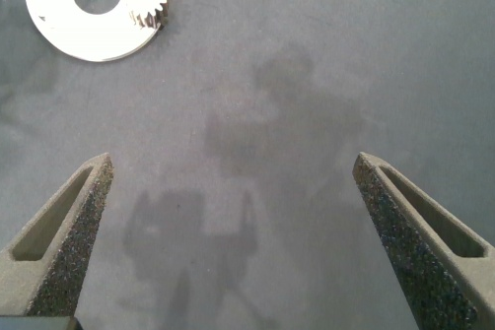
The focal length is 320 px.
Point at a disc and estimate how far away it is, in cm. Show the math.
Position in the image: (96, 34)
Edges: (38, 31), (158, 31)
Size in the image = 158 − 38 = 120 px
True size ≈ 11.5 cm
Depth = focal length × true size ÷ size in the image = 320 × 11.5 ÷ 120 = 30.7 cm
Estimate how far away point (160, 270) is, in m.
0.317
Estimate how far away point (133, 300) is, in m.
0.314
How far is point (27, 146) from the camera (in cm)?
31.3
